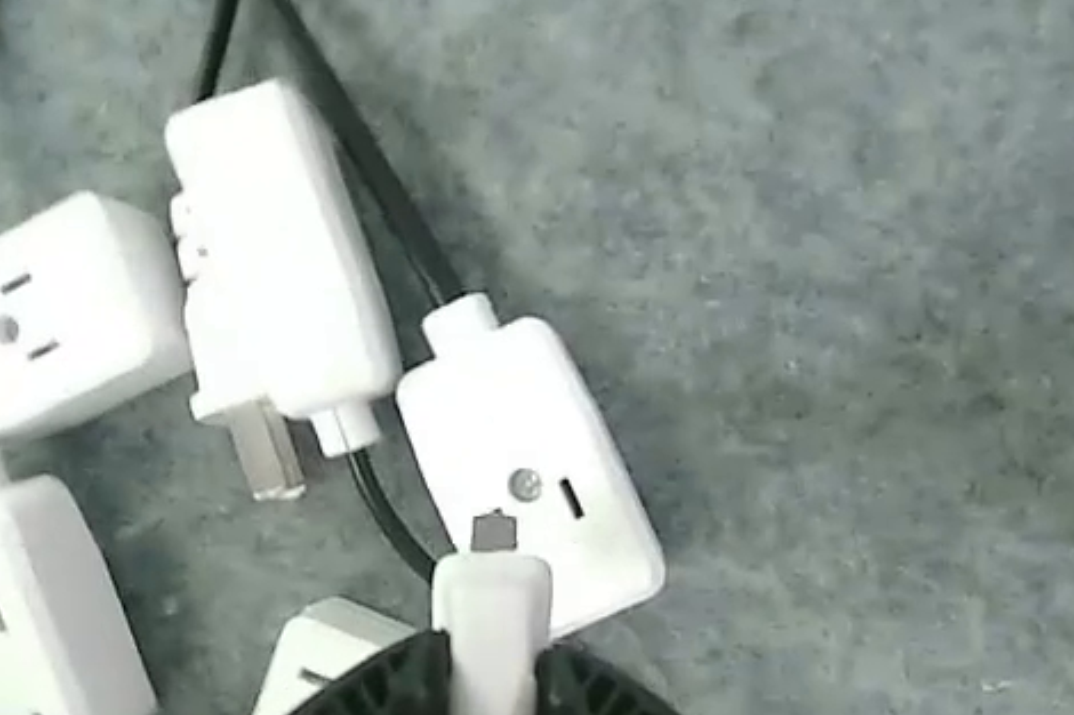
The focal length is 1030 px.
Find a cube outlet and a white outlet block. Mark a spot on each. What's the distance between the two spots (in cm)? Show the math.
Cube outlet: at (44, 311), depth ≈ 18.3 cm
White outlet block: at (556, 448), depth ≈ 17.1 cm
Difference in the image plane ≈ 9.4 cm
Depth difference = 18.3 - 17.1 = 1.2 cm
Distance = √(difference in the image plane² + depth difference²) = √(9.4² + 1.2²) = 9.5 cm
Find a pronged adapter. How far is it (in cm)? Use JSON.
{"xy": [275, 243], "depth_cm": 16.9}
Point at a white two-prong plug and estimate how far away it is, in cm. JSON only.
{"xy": [492, 611], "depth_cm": 13.4}
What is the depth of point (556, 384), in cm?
17.1
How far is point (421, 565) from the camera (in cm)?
19.0
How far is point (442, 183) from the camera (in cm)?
18.6
